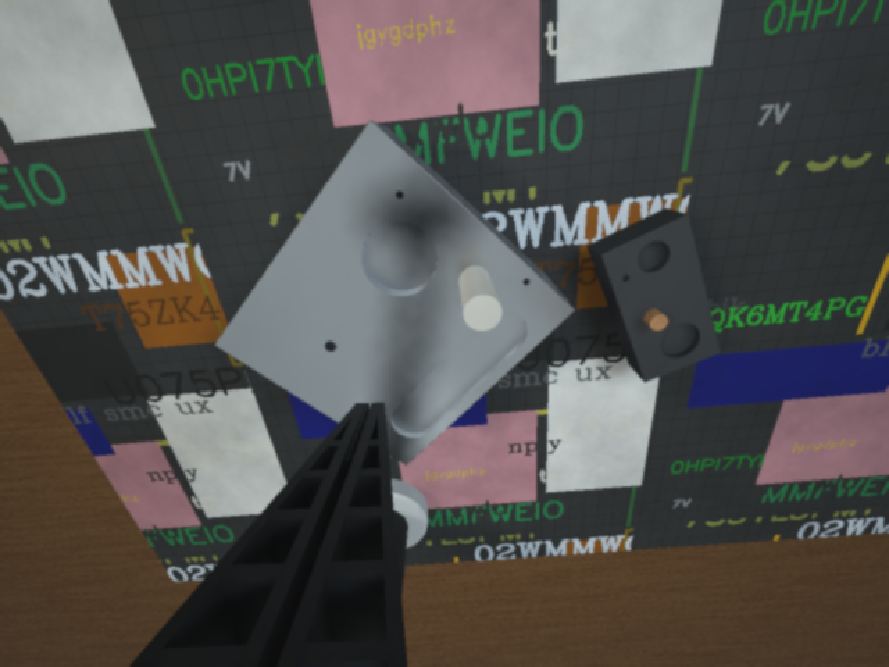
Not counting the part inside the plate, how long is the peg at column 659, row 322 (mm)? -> 10
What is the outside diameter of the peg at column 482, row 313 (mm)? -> 19
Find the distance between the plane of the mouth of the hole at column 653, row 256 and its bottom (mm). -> 7
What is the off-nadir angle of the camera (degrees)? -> 25
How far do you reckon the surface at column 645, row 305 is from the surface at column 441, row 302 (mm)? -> 158
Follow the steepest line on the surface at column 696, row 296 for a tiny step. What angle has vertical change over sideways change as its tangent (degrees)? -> 0
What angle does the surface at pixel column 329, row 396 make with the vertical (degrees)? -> 90
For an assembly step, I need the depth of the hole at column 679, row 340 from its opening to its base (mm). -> 6
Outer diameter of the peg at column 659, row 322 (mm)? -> 13
